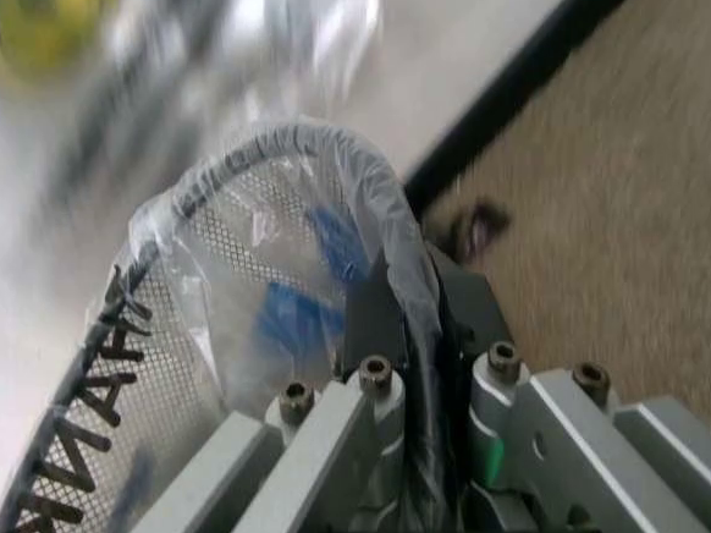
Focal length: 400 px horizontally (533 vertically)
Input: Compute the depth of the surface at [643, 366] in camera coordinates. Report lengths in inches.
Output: 11.9 in
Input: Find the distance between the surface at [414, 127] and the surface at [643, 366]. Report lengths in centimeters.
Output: 25.6 cm
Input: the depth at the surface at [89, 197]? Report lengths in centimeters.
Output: 30.0 cm
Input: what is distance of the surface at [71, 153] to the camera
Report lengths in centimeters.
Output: 28.8 cm
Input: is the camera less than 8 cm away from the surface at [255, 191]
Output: nope
